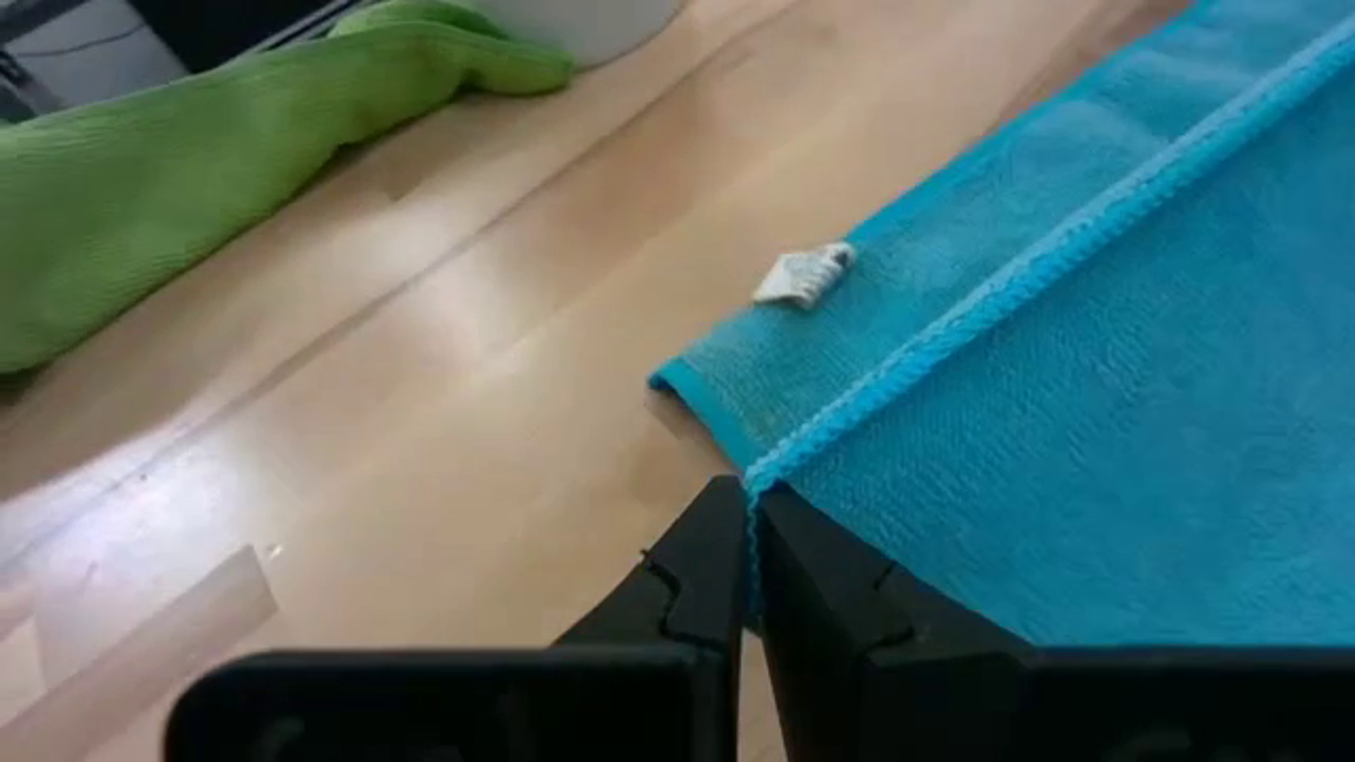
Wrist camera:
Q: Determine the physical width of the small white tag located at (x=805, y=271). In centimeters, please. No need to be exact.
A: around 2 centimeters
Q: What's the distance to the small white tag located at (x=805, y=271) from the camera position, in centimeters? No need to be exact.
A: around 17 centimeters
